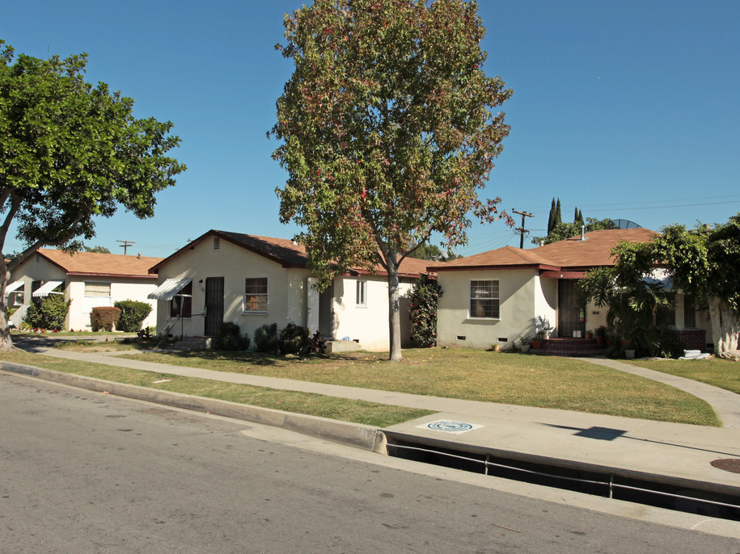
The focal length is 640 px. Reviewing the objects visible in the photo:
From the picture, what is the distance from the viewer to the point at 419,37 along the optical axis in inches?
615

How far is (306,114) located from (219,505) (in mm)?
12055

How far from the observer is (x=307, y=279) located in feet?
65.2

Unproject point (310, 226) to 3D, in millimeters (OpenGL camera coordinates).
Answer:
(-1416, 1184, -14829)

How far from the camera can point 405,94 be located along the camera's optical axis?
1604 centimetres

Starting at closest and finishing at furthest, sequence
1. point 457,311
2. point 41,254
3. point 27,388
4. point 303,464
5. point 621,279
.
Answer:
1. point 303,464
2. point 27,388
3. point 621,279
4. point 457,311
5. point 41,254

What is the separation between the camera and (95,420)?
8.90 metres

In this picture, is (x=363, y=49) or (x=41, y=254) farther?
(x=41, y=254)

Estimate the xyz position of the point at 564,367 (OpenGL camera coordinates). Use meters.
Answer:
(4.82, -2.27, -16.24)

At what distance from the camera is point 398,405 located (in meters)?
10.0

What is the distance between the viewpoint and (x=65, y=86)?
1551 centimetres

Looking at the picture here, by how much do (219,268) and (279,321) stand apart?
3.42 m

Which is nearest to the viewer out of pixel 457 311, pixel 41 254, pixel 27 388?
pixel 27 388

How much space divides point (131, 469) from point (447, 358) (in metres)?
12.9

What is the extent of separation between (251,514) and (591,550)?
8.45ft

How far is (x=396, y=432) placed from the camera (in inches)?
314

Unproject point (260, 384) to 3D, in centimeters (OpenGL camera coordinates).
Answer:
(-214, -209, -1228)

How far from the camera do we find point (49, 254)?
102 feet

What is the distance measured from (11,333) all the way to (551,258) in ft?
76.4

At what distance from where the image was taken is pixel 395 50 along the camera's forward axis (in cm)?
1563

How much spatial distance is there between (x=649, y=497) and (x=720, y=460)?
3.61 feet

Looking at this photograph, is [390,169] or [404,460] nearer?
[404,460]

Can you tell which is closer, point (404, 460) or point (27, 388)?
point (404, 460)
